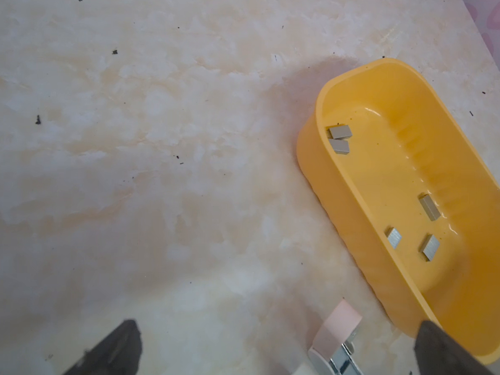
(1) Give the along-axis distance from the fingertip plane to the staples. I need it in cm. Reply in plain English.
Solution: 17.3 cm forward.
(2) Lateral offset, tool tip to the yellow tray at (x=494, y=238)? I need it in cm. Reply in plain English.
Solution: 23.2 cm to the right, roughly.
(3) How much distance separates the camera from the yellow tray? I need it in cm. Reply in plain English.
Solution: About 29.4 cm.
(4) Sideways move to line up with the staples, please. I need it in cm. Reply in plain English.
Solution: 16.8 cm to the right, approximately.
